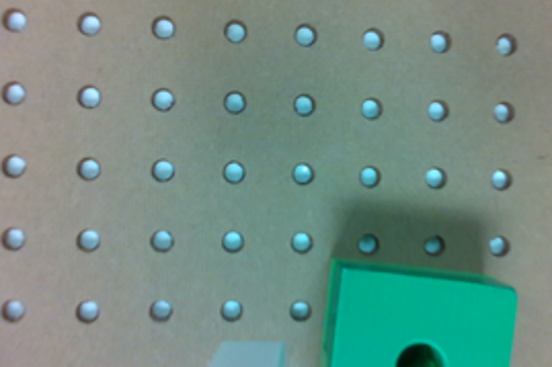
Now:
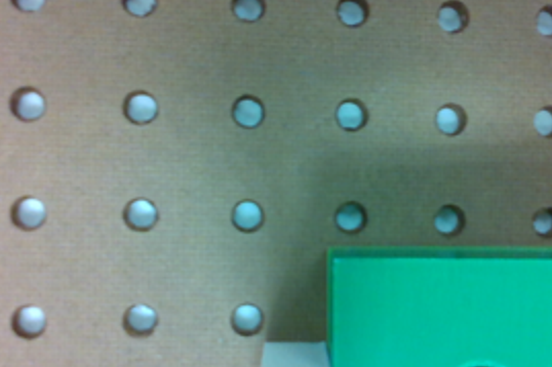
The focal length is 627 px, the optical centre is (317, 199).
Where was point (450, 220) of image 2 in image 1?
[369, 246]
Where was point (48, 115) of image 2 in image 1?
[101, 176]
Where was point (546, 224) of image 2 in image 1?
[434, 249]
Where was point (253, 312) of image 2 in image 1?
[235, 307]
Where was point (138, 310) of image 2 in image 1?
[159, 305]
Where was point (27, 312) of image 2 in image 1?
[86, 305]
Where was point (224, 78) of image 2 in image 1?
[218, 152]
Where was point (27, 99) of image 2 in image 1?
[87, 165]
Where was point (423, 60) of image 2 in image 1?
[351, 140]
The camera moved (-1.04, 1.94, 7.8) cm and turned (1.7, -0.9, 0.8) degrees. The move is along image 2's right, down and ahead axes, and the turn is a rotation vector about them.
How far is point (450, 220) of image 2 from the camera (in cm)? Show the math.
In image 1: (369, 246)
Lens distortion: small
Corrected for the turn = (369, 246) rotated by (-1.7, 0.9, -0.8) degrees = (380, 264)
Shift in x = 380 − 450 = -70 px
Pixels from centre = 380 − 317 = 63 px
Depth = (focal length × move right − pixels from centre × move ahead) ÷ shift = (627 × (-1.04) − 63 × 7.8) ÷ (-70) = (-652.08 − 491.4) ÷ (-70) = -1143.48 ÷ (-70) = 16.3 cm
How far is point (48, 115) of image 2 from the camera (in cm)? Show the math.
In image 1: (101, 176)
Lens distortion: small
Corrected for the turn = (101, 176) rotated by (-1.7, 0.9, -0.8) degrees = (112, 198)
Shift in y = 198 − 115 = 83 px
Pixels from centre = 198 − 199 = -1 px
Depth = (focal length × move down − pixels from centre × move ahead) ÷ shift = (627 × 1.94 − (-1) × 7.8) ÷ 83 = (1216.38 − (-7.8)) ÷ 83 = 1224.18 ÷ 83 = 14.7 cm
